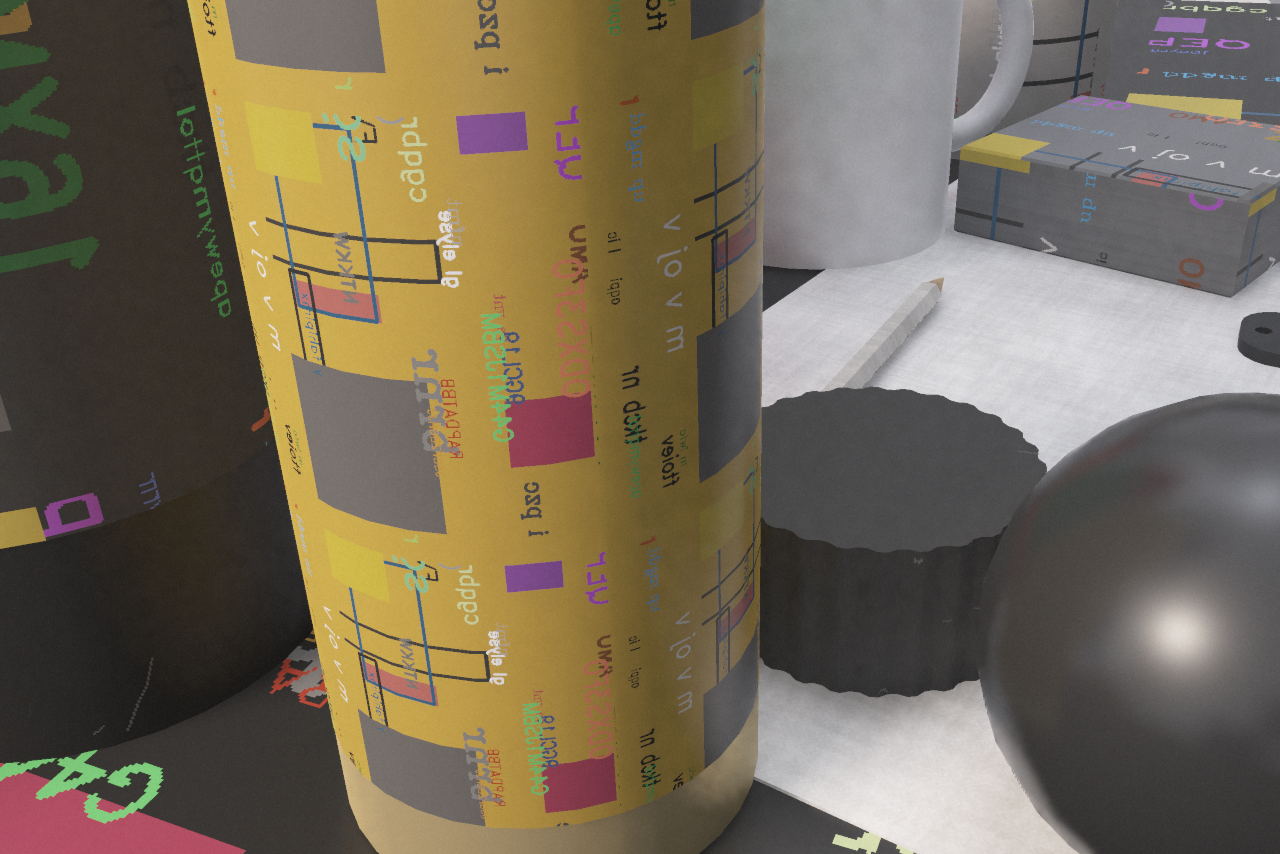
(1) Depth reading at the cap located at (882, 535)? In inches, please.
Solution: 7.8
(2) Is the camera more than 3 inches away from the spot at (52, 271)?
Solution: yep
(3) Depth comparison between the spot at (1035, 49) and the box located at (1131, 191): which is farther?
Solution: spot at (1035, 49)
(4) Between the spot at (545, 672) and the spot at (1187, 261), which is further from where the shot was taken?
Solution: spot at (1187, 261)
(5) How much distance separates the camera from the spot at (334, 36)? In inches, please.
Solution: 4.7
